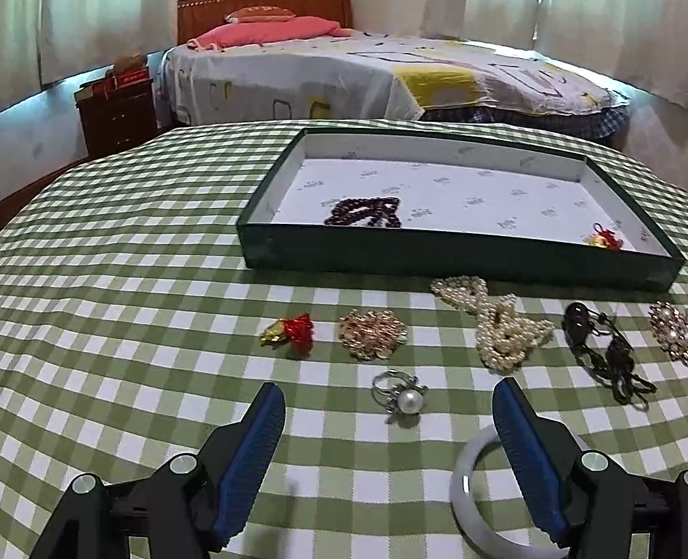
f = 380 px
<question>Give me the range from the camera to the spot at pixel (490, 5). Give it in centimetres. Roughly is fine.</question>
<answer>Estimated at 151 cm.</answer>
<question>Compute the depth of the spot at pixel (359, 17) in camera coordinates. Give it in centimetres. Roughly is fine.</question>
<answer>242 cm.</answer>
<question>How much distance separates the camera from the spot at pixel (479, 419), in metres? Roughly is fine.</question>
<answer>Around 0.16 m.</answer>
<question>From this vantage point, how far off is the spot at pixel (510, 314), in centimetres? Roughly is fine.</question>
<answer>Its depth is about 20 cm.</answer>
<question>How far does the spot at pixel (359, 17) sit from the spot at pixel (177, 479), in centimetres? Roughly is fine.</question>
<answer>Estimated: 316 cm.</answer>
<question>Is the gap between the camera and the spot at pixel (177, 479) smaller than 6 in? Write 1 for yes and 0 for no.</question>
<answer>1</answer>
